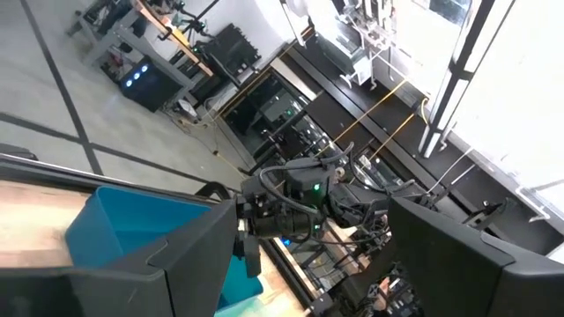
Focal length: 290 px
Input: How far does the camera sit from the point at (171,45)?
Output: Around 3.001 metres.
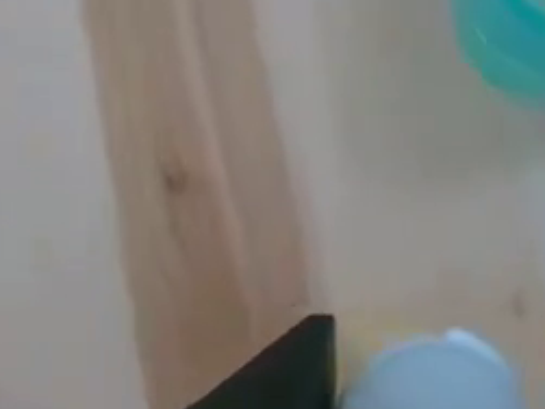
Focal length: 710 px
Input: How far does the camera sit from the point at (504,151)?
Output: Around 0.157 metres.
